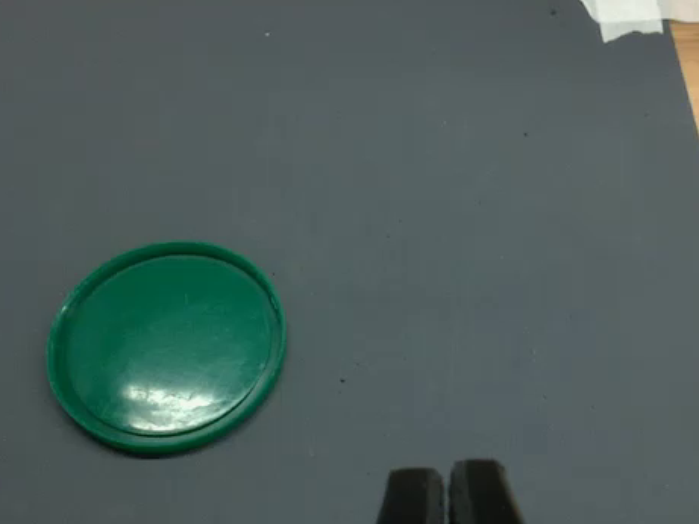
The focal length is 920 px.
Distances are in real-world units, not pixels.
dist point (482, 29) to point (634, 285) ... 15.4 cm
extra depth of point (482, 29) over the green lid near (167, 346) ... 9.1 cm
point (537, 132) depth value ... 40.0 cm
